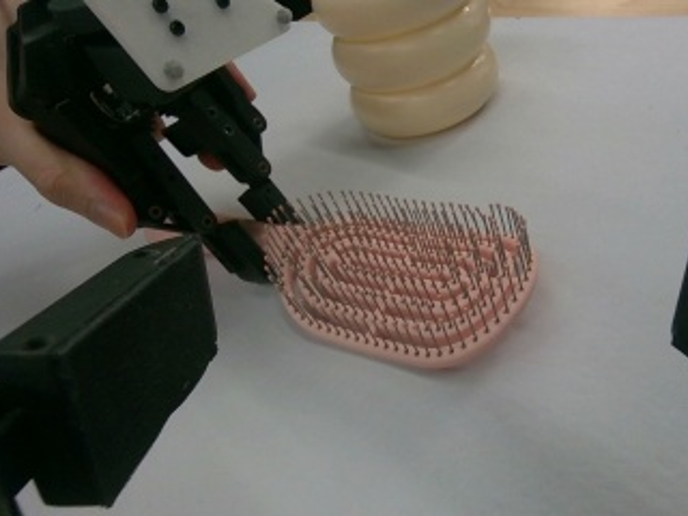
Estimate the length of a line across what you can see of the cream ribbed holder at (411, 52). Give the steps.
Physical size: about 10.1 cm
Edges: (338, 68), (497, 68)
Size in pixels = 497 - 338 = 159 px
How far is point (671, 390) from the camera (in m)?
0.149
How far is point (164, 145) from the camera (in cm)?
39.8
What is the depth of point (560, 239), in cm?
20.9
